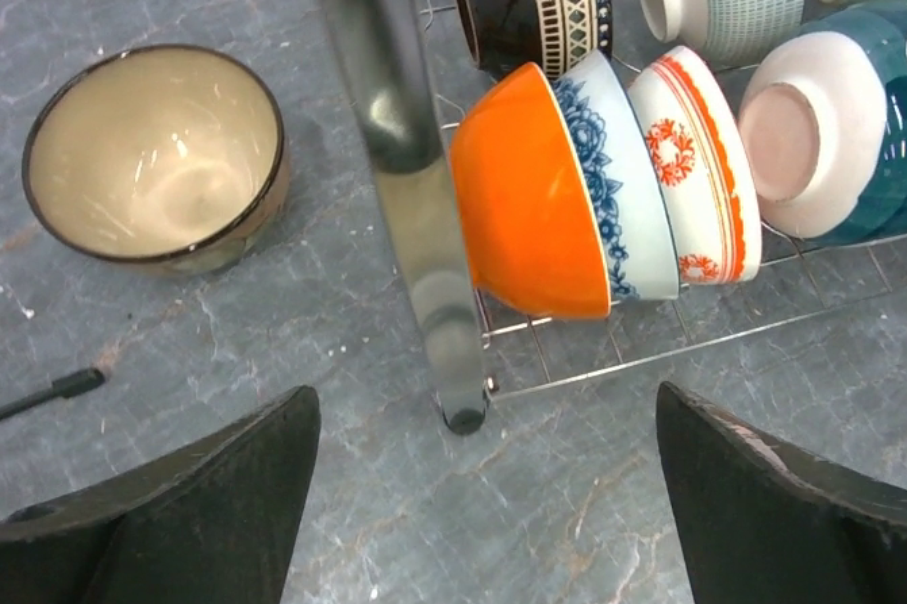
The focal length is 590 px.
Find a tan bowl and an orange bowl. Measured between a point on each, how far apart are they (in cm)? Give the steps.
Tan bowl: at (156, 156), depth ≈ 34.0 cm
Orange bowl: at (529, 226), depth ≈ 22.2 cm
Offset in the image plane ≈ 22.0 cm
Depth offset = 34.0 - 22.2 = 11.8 cm
Distance = √(offset in the image plane² + depth offset²) = √(22.0² + 11.8²) = 25.0 cm
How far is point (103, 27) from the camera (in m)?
0.397
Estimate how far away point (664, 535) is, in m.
0.311
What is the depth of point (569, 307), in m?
0.252
